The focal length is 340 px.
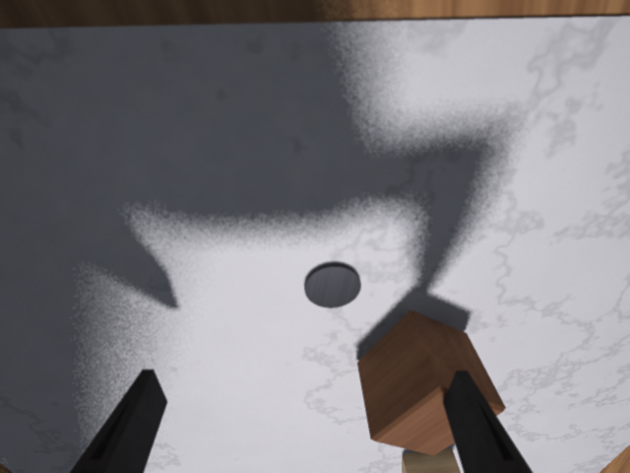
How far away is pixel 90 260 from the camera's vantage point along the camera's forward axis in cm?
11.2

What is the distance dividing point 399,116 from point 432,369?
0.262 ft

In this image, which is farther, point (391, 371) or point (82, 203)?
point (391, 371)

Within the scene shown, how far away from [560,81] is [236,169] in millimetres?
89

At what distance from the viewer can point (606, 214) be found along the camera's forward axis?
4.42 inches

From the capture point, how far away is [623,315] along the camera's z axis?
14.2 centimetres

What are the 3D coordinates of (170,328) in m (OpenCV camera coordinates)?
(-0.057, 0.036, 0.132)

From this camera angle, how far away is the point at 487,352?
0.499ft

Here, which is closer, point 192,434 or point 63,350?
point 63,350

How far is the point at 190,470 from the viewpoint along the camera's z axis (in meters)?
0.20

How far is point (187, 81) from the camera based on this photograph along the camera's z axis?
0.08 m

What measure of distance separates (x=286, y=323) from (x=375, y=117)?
84 millimetres

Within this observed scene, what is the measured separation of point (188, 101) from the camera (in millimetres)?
86

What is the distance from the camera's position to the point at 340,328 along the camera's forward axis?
138 millimetres

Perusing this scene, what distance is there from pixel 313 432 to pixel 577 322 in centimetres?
13.9

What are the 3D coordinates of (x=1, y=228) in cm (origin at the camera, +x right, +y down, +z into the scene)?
(-9.6, -0.3, 10.3)

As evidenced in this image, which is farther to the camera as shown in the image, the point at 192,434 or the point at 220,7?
the point at 192,434
